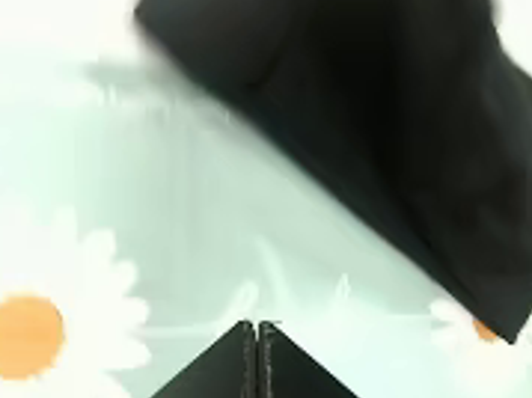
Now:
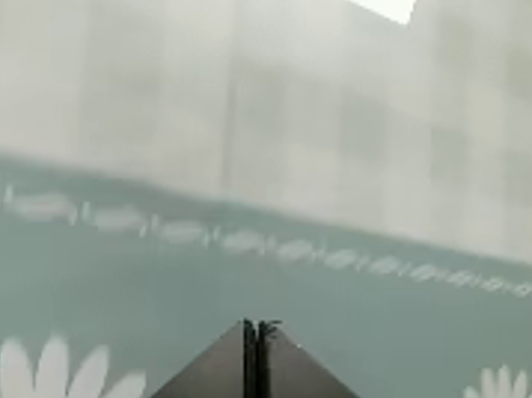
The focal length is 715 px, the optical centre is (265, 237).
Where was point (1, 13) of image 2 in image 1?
out of view
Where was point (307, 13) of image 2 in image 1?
out of view
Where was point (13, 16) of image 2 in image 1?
out of view
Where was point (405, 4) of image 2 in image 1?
out of view
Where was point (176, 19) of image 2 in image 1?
out of view
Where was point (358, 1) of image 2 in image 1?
out of view
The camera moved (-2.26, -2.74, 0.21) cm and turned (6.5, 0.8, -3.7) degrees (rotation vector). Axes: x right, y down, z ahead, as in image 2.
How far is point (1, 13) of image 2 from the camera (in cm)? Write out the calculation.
In image 1: out of view, so can't triangulate
Estimated depth ≈ 30.3 cm
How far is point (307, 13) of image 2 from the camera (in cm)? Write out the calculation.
In image 1: out of view, so can't triangulate
Estimated depth ≈ 40.4 cm
